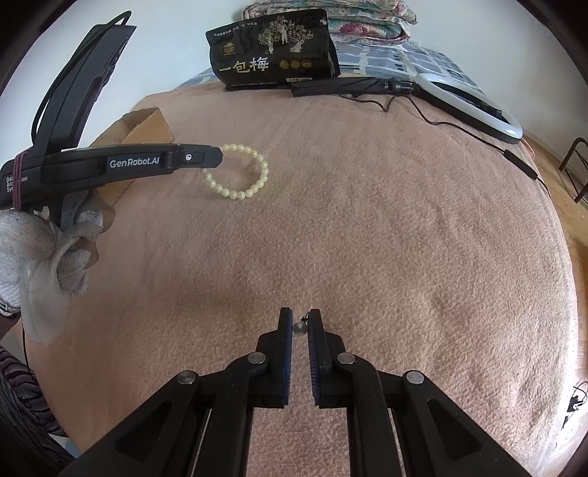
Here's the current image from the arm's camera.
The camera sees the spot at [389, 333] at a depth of 13.2 cm.
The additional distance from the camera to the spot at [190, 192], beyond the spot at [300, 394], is 9.4 cm.
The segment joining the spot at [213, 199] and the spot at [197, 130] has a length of 17.9 cm.
